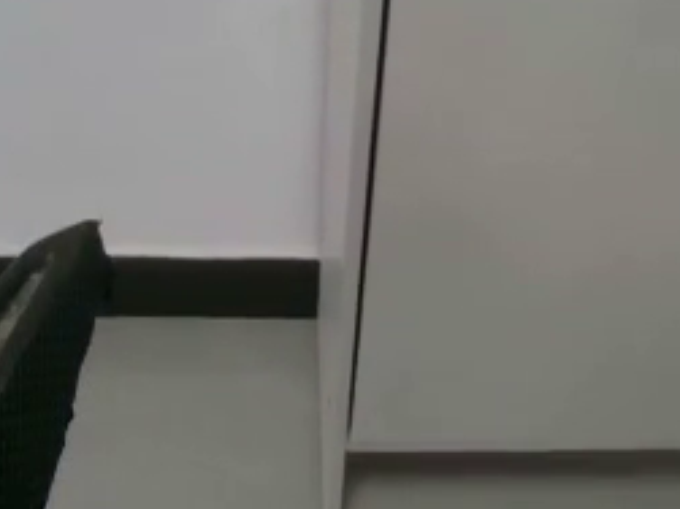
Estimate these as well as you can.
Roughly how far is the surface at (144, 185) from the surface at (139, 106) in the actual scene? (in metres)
0.070 m
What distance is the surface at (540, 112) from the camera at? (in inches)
15.6 in
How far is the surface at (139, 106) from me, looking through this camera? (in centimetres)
67.2 cm
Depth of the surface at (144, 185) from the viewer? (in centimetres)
71.4 cm
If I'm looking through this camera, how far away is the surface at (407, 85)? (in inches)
14.9 in
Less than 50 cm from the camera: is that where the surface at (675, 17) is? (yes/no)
yes
